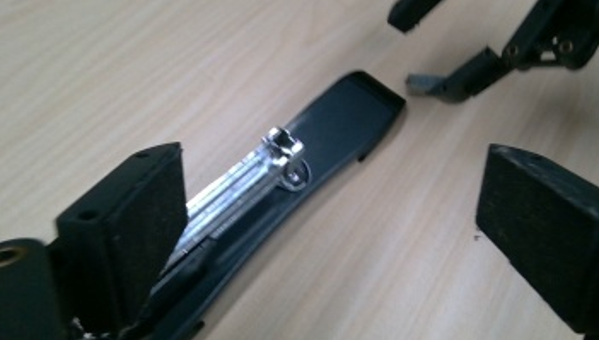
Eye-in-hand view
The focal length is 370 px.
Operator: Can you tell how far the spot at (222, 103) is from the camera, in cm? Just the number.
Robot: 25.0
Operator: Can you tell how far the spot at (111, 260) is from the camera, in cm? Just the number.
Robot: 7.0
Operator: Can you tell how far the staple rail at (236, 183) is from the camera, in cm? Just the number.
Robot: 17.5
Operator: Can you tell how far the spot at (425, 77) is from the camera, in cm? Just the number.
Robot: 26.8
